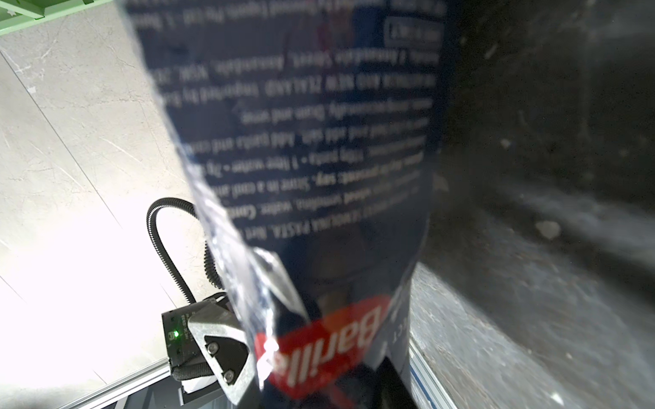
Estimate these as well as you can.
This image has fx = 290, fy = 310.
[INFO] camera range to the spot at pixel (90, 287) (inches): 26.3
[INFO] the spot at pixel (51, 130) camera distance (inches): 21.5
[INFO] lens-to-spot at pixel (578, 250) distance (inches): 3.0
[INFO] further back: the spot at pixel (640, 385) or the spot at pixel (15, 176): spot at pixel (15, 176)
